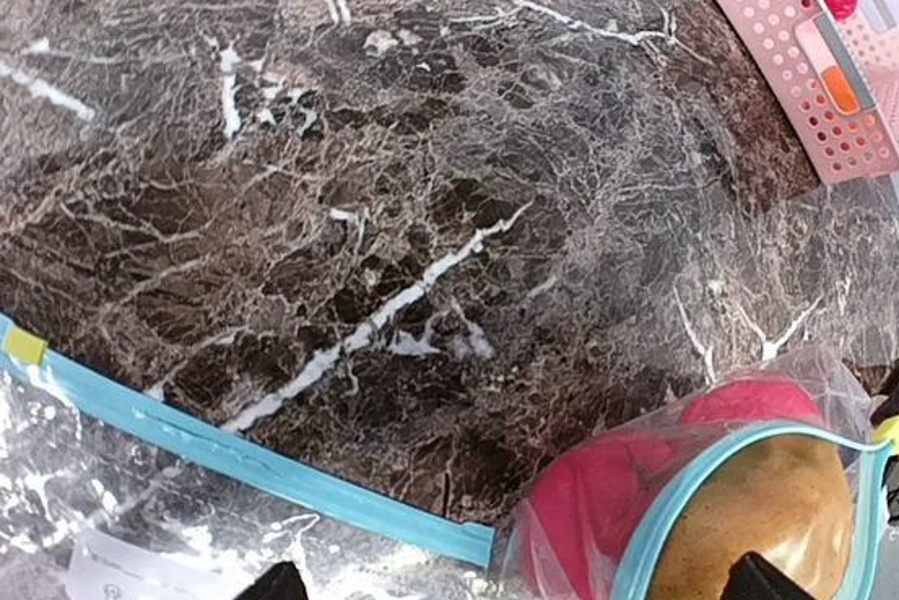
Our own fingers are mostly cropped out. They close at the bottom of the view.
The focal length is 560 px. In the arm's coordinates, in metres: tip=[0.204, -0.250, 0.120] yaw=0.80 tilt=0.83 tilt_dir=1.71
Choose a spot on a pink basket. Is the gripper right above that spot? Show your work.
Pink basket: at (771, 2)
Going straight down, the gripper lands at: (346, 508)
Offset right in the picture ≈ 0.279 m
Offset up in the picture ≈ 0.321 m
Picture right, in the arm's axes = (cos(yaw), sin(yaw)) = (cos(0.80), sin(0.80)) = (0.697, 0.717)
Picture up, in the arm's axes = (-sin(yaw), cos(yaw)) = (-0.717, 0.697)
Move = offset right * picture right + offset up * picture up = 0.279 * (0.697, 0.717) + 0.321 * (-0.717, 0.697) = (-0.036, 0.424) m
Goal = tip + move = (0.204, -0.250) + (-0.036, 0.424) = (0.168, 0.174) m
Distance to move = sqrt((-0.036)^2 + 0.424^2) = 0.426 m
Lined up (within 0.02 m)? 0.426 >= 0.02, so no
